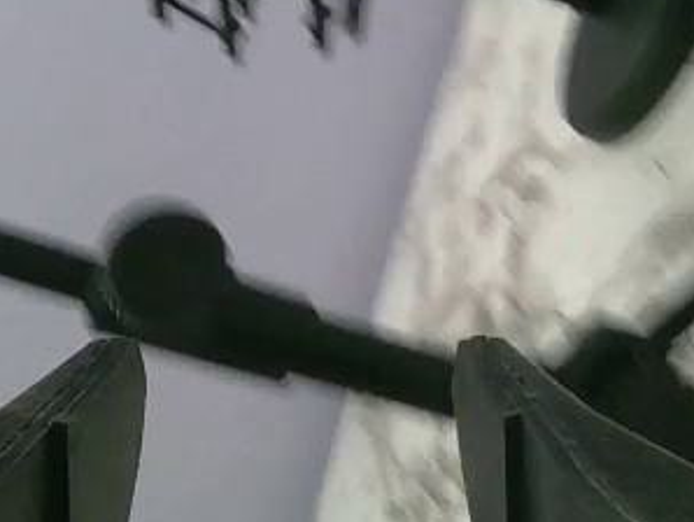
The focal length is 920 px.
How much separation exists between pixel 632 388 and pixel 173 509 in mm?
660

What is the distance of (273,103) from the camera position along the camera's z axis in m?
0.789

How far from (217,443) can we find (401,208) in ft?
0.838

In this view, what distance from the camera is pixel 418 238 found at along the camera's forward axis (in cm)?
67.9

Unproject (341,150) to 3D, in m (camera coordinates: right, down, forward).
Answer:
(-0.005, -0.096, 0.794)

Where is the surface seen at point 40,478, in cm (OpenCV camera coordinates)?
(-3.3, 2.3, 9.8)

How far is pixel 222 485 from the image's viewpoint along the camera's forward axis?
0.770 meters

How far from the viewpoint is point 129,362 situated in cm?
13.8

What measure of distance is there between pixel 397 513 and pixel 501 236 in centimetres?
16.5

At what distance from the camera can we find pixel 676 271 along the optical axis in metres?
0.287

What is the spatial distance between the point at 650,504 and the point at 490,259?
408mm

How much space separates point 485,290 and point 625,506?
402 millimetres

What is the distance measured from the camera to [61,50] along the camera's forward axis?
76.7cm

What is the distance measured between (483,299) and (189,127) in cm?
38.8

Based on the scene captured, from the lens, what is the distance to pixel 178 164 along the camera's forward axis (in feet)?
2.545

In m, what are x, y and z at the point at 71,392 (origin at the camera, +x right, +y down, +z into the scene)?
(-0.035, 0.017, 0.115)

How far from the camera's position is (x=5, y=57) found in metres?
0.761

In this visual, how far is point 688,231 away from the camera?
28.8cm

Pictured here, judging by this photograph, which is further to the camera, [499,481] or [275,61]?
[275,61]
